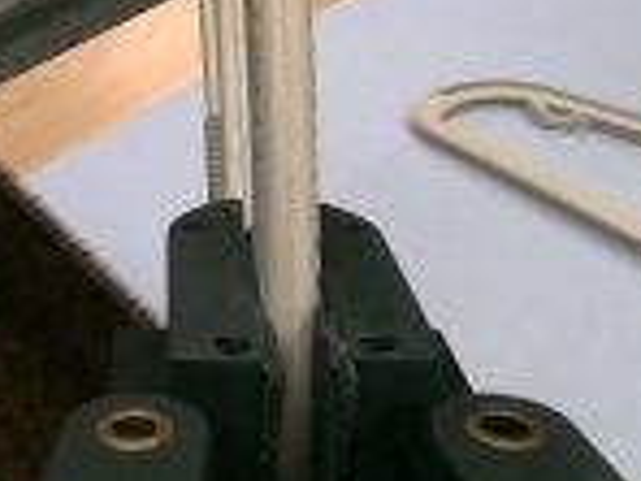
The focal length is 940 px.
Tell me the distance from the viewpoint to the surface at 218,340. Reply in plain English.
The camera is 3 inches from the surface at 218,340.
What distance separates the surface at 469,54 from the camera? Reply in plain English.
The surface at 469,54 sits about 22 inches away.
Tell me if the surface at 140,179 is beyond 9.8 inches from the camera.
yes
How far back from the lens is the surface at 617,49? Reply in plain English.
Depth: 22 inches.
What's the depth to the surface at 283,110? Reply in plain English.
The surface at 283,110 sits about 3 inches away.
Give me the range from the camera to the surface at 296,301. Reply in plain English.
Its depth is about 4 inches.
